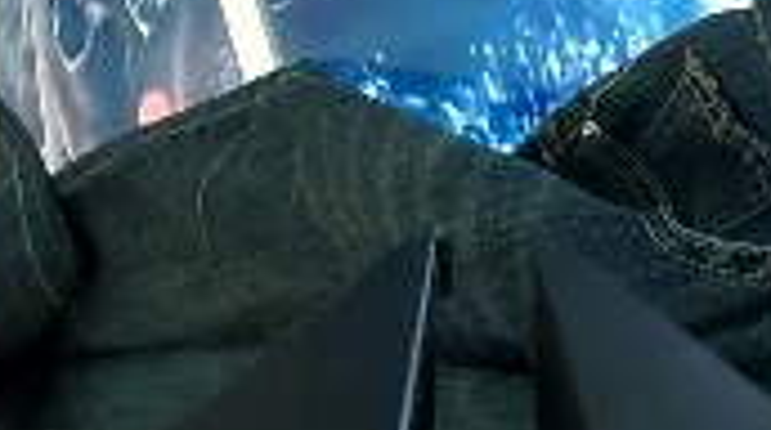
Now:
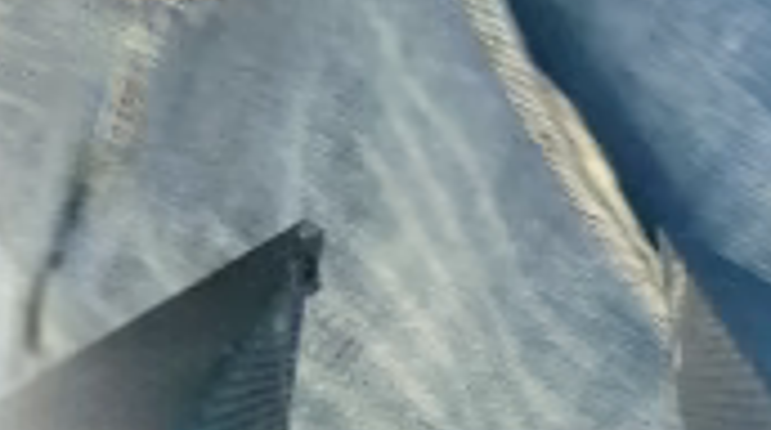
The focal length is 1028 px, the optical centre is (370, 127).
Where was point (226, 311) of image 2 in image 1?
on the gripper
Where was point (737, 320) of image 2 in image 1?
on the gripper
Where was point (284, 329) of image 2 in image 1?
on the gripper
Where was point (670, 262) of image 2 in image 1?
on the gripper
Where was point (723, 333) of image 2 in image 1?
on the gripper
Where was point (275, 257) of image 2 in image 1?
on the gripper
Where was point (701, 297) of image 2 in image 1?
on the gripper
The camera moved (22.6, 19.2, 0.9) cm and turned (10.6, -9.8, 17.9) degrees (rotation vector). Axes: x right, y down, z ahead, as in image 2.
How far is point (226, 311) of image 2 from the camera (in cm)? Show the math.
In image 1: it moves with the camera, so can't triangulate
Depth ≈ 13.1 cm
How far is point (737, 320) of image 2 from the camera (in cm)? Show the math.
In image 1: it moves with the camera, so can't triangulate
Depth ≈ 12.7 cm
